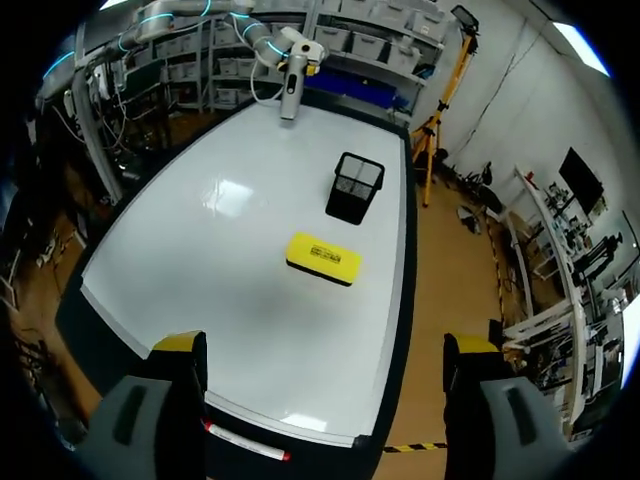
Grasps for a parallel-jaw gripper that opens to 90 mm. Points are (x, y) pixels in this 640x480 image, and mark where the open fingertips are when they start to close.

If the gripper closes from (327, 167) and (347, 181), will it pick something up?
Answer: Yes

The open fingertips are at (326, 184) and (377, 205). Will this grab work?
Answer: Yes

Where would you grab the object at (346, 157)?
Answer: [[332, 173], [380, 190]]

